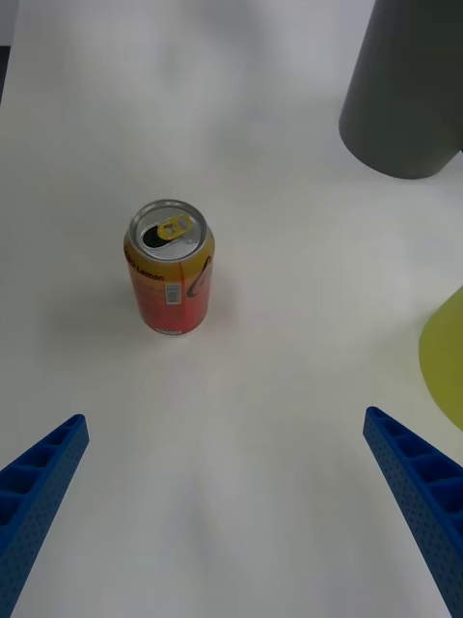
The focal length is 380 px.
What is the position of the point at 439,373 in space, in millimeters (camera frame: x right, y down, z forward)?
(194, 56, 344)

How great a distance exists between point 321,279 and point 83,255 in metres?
0.247

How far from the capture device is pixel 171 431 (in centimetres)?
31.7

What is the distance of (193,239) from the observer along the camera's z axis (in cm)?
26.0

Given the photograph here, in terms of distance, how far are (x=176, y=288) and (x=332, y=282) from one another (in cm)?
20.0

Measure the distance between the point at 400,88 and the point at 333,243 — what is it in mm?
174

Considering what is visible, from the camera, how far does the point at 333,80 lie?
1.851 ft

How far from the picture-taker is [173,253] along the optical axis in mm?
255

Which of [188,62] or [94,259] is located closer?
[94,259]

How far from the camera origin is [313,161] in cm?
48.3

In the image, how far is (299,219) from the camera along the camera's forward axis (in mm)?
438

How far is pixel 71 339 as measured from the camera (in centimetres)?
34.0

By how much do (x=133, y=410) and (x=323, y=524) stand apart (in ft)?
0.587

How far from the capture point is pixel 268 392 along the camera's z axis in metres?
0.343

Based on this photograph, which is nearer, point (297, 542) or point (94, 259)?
point (297, 542)

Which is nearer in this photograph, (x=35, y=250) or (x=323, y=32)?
(x=35, y=250)

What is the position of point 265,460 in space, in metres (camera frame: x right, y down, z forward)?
(0.032, 0.124, 0.316)

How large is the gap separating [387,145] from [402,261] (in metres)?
0.146

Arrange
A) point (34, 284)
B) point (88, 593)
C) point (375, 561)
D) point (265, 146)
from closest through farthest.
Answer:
point (88, 593) < point (375, 561) < point (34, 284) < point (265, 146)

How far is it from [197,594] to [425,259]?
1.298ft

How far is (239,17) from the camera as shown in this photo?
615mm

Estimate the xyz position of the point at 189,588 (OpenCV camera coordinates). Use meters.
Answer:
(-0.027, 0.199, 0.269)

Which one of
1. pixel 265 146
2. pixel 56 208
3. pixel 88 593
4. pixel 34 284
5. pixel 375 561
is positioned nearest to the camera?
pixel 88 593
